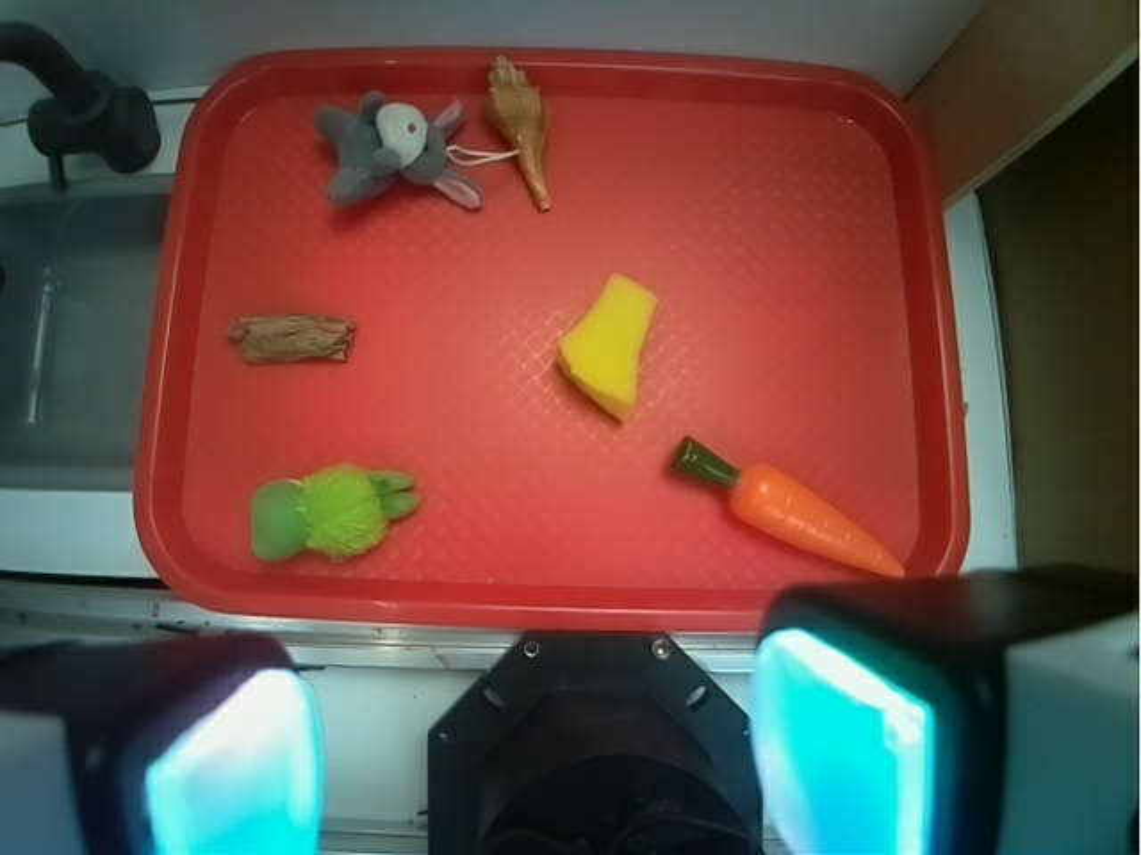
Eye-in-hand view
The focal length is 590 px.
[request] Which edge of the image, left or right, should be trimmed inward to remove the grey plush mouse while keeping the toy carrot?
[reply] left
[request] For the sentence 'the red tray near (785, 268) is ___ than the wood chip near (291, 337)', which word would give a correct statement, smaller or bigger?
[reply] bigger
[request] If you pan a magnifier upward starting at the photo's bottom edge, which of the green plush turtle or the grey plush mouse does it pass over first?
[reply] the green plush turtle
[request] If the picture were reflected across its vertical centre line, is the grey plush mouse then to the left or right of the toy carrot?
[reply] right
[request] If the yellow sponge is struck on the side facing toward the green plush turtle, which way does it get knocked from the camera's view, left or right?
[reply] right
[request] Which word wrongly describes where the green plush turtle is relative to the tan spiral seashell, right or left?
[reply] right
